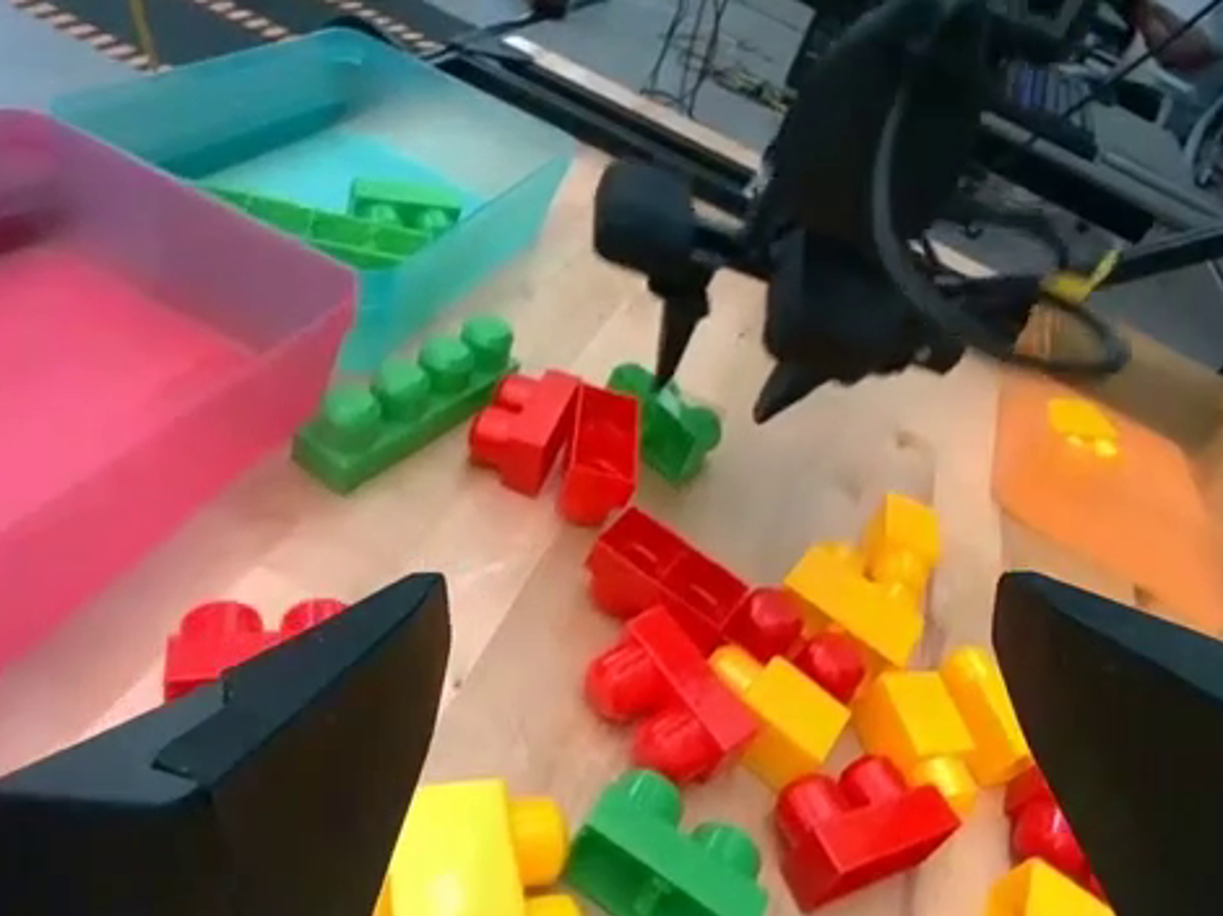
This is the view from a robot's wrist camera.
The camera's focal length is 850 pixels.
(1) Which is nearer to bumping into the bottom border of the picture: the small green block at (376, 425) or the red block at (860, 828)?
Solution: The red block.
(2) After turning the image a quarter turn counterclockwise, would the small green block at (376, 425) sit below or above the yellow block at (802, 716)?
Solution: Below.
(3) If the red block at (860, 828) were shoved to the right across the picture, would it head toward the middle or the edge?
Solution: The edge.
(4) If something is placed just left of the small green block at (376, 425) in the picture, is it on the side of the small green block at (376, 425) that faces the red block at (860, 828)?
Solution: No.
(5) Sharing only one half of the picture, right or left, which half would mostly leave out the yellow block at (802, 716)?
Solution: Left.
